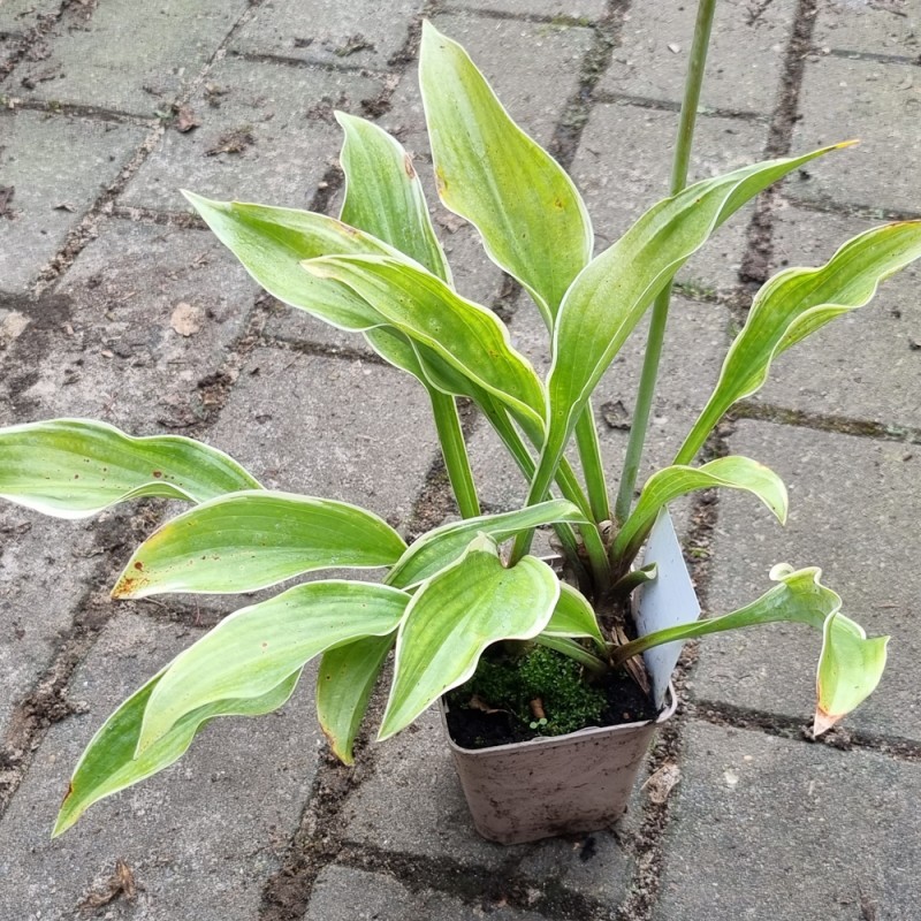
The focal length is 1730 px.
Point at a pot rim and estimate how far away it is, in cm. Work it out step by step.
Position in the image: (556, 739)
Opposite edges: (448, 744), (671, 716)
Apparent size = sqrt((671 - 448)^2 + (744 - 716)^2) = 225 px
Physical size ≈ 9.0 cm
Distance from the camera = focal length * physical size / apparent size = 1730 * 9.0 / 225 = 69.2 cm
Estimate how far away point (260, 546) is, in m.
0.64
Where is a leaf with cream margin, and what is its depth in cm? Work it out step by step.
Position in the image: (636, 290)
Opposite edges: (528, 497), (839, 145)
Apparent size = sqrt((839 - 528)^2 + (497 - 145)^2) = 470 px
Physical size ≈ 17.6 cm
Distance from the camera = focal length * physical size / apparent size = 1730 * 17.6 / 470 = 64.8 cm
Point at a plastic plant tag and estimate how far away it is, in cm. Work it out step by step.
Position in the image: (664, 601)
Opposite edges: (660, 707), (667, 509)
Apparent size = sqrt((667 - 660)^2 + (707 - 509)^2) = 198 px
Physical size ≈ 8.0 cm
Distance from the camera = focal length * physical size / apparent size = 1730 * 8.0 / 198 = 69.9 cm
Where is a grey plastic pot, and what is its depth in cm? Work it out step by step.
Position in the image: (554, 779)
Opposite edges: (469, 800), (674, 710)
Apparent size = sqrt((674 - 469)^2 + (800 - 710)^2) = 224 px
Physical size ≈ 9.4 cm
Distance from the camera = focal length * physical size / apparent size = 1730 * 9.4 / 224 = 72.6 cm
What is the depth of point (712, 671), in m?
0.83
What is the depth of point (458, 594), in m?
0.61
